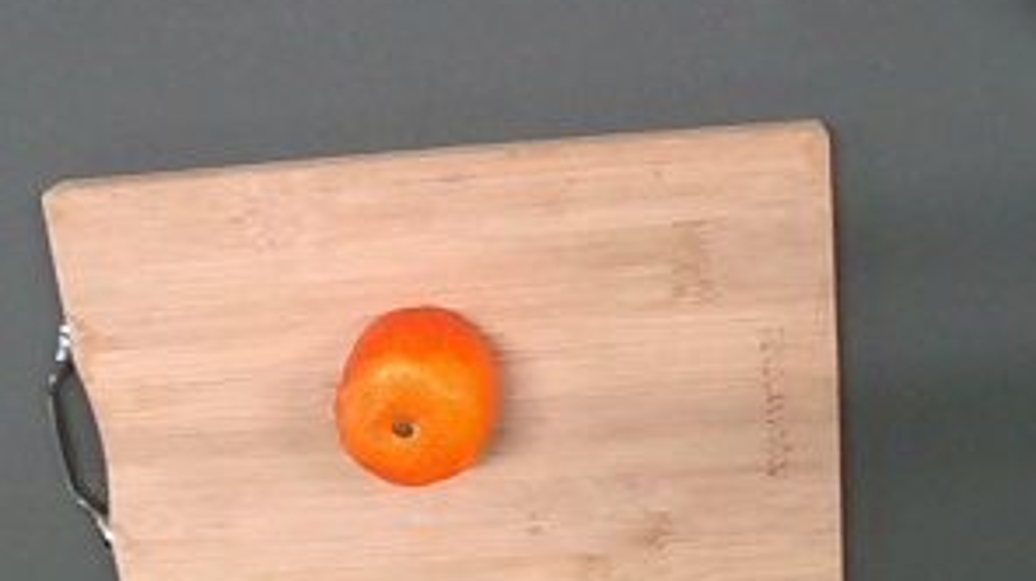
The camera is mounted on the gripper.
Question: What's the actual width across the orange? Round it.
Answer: I'd estimate 6 cm.

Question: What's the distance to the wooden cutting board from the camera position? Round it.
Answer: 60 cm, roughly.

